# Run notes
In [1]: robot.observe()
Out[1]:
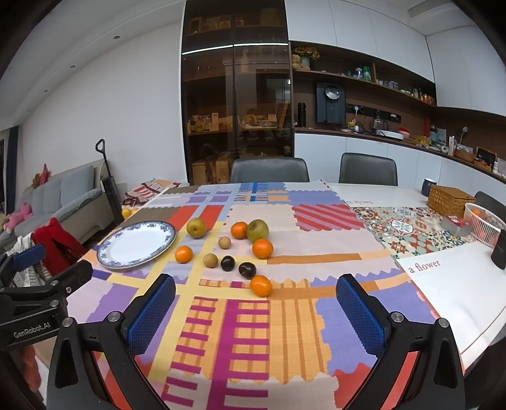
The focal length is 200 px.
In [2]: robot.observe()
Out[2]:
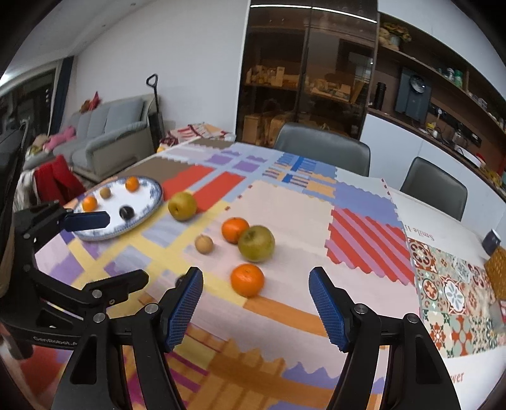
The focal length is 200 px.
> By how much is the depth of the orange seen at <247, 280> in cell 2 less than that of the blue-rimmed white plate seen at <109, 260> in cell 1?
12.7 cm
